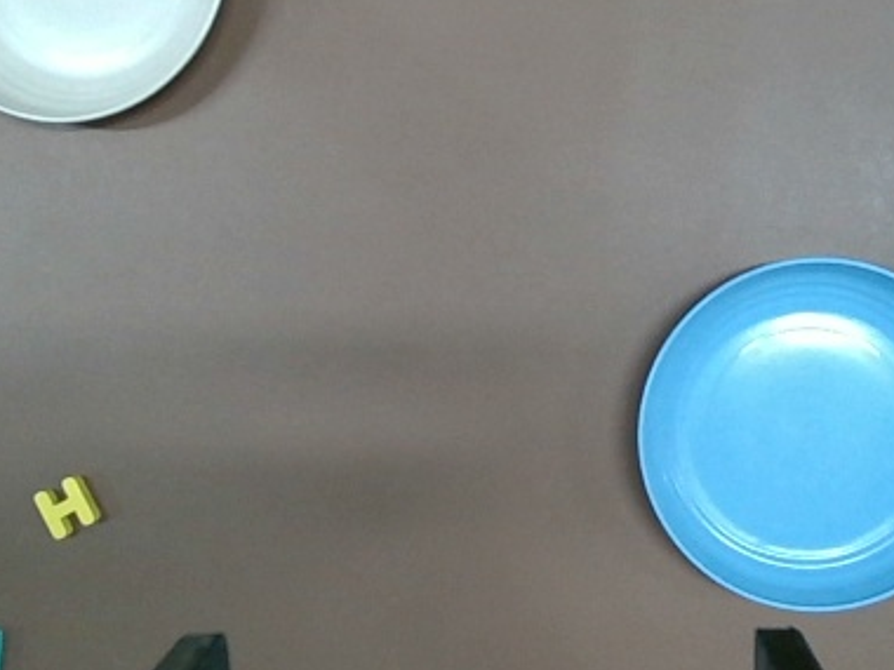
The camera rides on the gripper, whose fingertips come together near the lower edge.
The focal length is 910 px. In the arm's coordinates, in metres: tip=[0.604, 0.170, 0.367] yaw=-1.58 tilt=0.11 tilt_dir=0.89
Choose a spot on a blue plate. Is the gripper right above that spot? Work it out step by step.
Blue plate: at (822, 431)
Going straight down, the gripper lands at: (588, 388)
Gap right in the image ≈ 0.133 m
Gap up in the image ≈ -0.024 m
Image right, in the arm's axes = (cos(yaw), sin(yaw)) = (cos(-1.58), sin(-1.58)) = (-0.009, -1.000)
Image up, in the arm's axes = (-sin(yaw), cos(yaw)) = (1.000, -0.009)
Move = gap right * image right + gap up * image up = 0.133 * (-0.009, -1.000) + (-0.024) * (1.000, -0.009) = (-0.025, -0.133) m
New position = tip + move = (0.604, 0.170) + (-0.025, -0.133) = (0.579, 0.037) m
Distance to move = sqrt((-0.025)^2 + (-0.133)^2) = 0.135 m
Lined up (within 0.02 m)? 0.135 >= 0.02, so no
